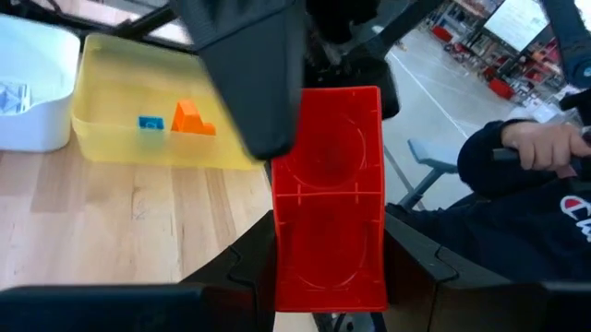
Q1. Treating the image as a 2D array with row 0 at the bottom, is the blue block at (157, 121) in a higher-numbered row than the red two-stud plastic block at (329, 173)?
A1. yes

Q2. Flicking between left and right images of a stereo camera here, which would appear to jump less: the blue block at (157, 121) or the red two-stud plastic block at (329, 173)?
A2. the blue block

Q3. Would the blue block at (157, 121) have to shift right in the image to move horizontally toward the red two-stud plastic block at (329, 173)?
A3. yes

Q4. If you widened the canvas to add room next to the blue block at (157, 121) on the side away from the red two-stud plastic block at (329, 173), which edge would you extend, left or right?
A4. left

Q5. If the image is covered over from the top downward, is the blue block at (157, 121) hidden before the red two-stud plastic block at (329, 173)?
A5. yes

